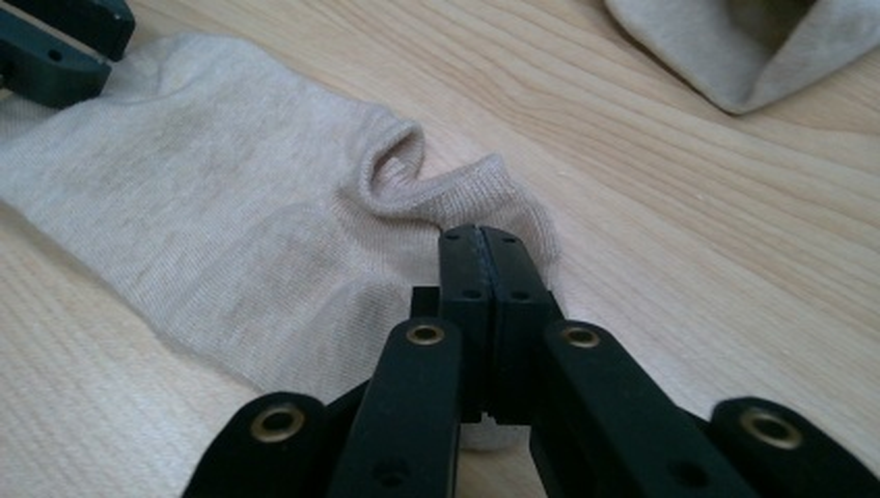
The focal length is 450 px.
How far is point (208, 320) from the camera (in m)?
0.094
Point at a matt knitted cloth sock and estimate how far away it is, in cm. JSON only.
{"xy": [221, 181], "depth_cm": 10.7}
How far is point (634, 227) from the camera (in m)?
0.124
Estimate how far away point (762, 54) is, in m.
0.149
